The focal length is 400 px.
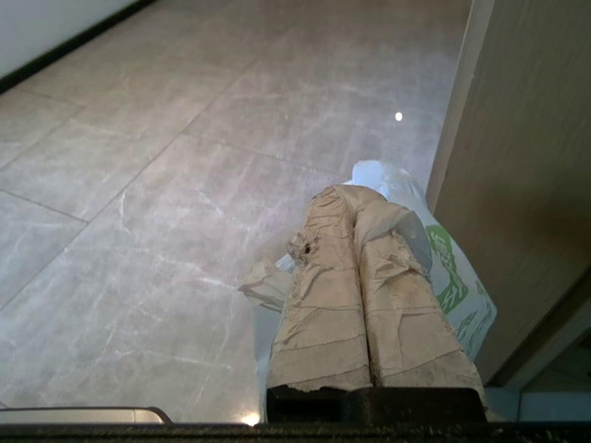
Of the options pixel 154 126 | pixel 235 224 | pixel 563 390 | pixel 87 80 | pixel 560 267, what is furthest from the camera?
pixel 87 80

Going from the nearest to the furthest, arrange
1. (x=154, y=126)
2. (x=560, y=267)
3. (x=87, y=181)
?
(x=560, y=267)
(x=87, y=181)
(x=154, y=126)

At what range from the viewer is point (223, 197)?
1.113 meters

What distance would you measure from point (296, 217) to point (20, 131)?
102.7 cm

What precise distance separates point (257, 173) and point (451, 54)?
1.033 meters

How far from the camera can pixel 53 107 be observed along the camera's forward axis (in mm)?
1459

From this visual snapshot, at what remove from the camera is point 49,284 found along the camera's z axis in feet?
3.127

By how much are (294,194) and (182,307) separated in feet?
1.385

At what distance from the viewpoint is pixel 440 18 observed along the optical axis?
72.08 inches

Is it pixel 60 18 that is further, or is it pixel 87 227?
pixel 60 18

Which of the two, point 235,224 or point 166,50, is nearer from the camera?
point 235,224

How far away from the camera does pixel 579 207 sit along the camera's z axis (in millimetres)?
377

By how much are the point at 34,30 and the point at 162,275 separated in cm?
130.3

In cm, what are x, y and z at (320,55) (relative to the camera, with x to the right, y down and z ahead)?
(10.1, -68.9, 163.6)

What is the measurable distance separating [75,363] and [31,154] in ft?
2.590

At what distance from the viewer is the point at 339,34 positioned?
175.0cm

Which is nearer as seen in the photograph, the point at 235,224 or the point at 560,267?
the point at 560,267

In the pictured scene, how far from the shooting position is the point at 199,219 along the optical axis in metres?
1.064

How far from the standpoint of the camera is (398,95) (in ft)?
4.648

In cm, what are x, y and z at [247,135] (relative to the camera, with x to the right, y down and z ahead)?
(-15.6, -28.1, 129.8)

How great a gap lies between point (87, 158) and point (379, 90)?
1.012 metres

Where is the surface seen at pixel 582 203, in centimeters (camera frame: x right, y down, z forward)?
(28.0, -1.7, 37.2)

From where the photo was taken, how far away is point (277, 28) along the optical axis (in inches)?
71.71
